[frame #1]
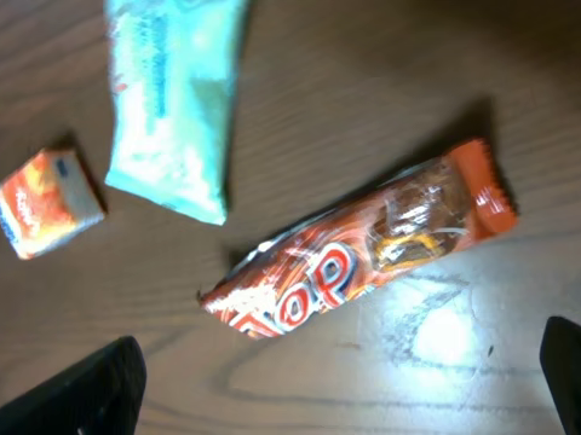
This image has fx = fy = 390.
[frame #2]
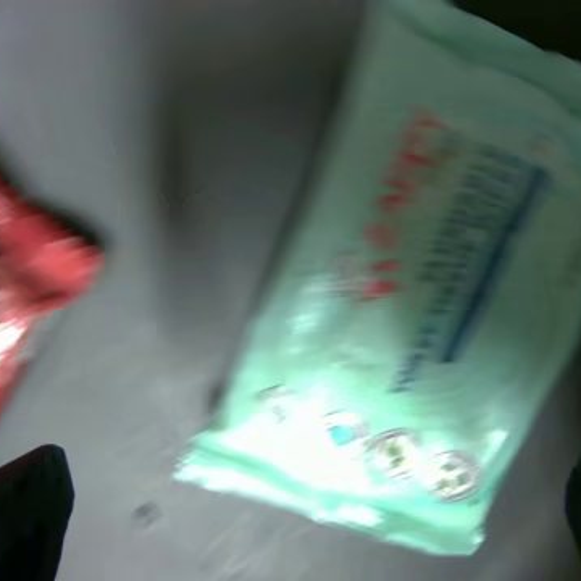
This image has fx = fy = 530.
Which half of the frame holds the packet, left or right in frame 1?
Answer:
right
